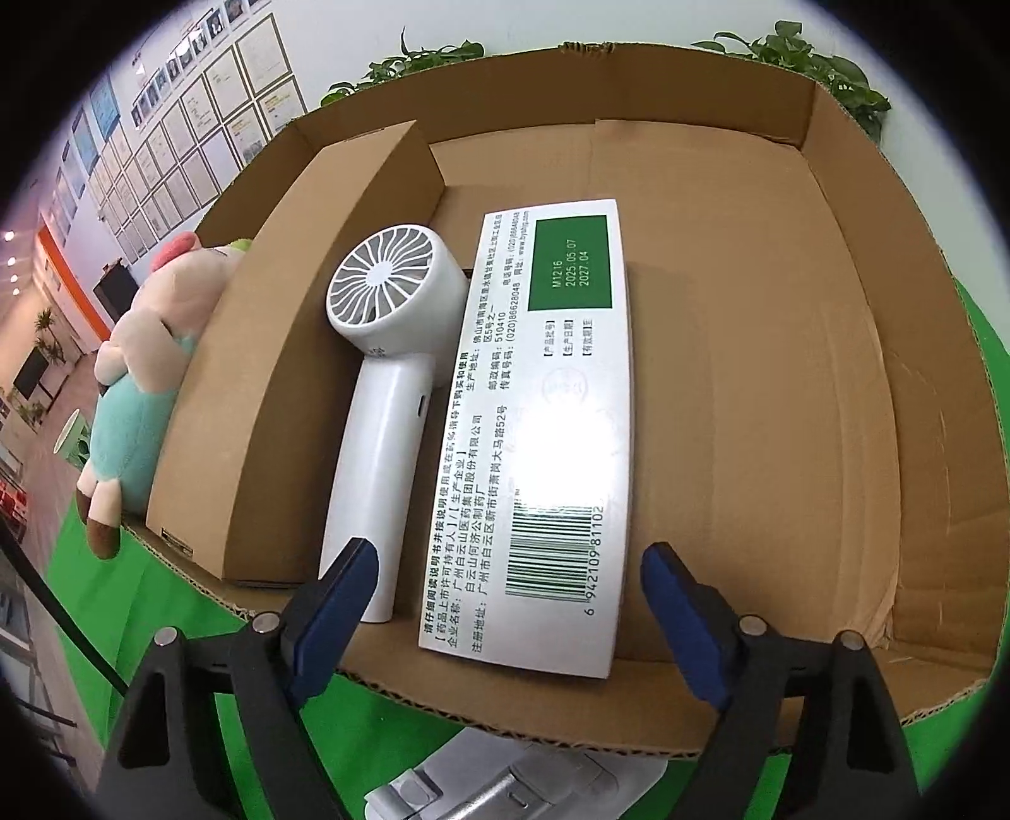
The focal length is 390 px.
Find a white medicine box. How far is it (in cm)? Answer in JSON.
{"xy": [550, 429], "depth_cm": 11.4}
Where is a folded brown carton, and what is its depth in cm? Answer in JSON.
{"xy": [297, 354], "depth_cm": 13.3}
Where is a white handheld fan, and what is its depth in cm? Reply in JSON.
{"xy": [386, 404], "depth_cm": 13.8}
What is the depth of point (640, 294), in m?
0.17
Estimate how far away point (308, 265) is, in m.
0.14
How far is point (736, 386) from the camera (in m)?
0.14
